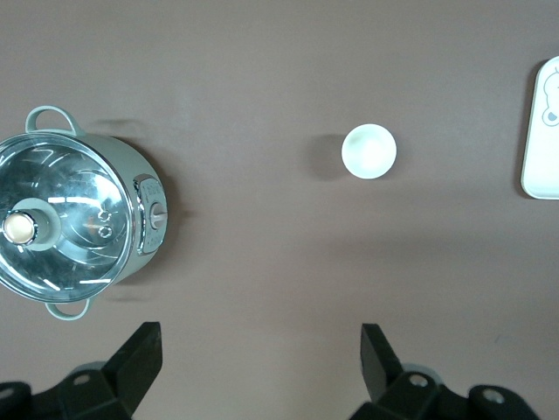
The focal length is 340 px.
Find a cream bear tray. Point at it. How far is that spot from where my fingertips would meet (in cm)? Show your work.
Where the fingertips would meet: at (261, 342), depth ≈ 16.4 cm
Cream bear tray: at (543, 131), depth ≈ 54.0 cm
Forward = object depth − fingertip depth = 54.0 − 16.4 = 37.6 cm
Right of the fingertips ≈ 43.1 cm
Down from the fingertips ≈ -19.4 cm
Straight-line distance = √(forward² + right² + down²) = √(37.6² + 43.1² + (-19.4)²) = 60.4 cm
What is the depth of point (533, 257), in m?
0.576
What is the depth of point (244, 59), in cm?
55.0
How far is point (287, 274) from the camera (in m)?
0.602
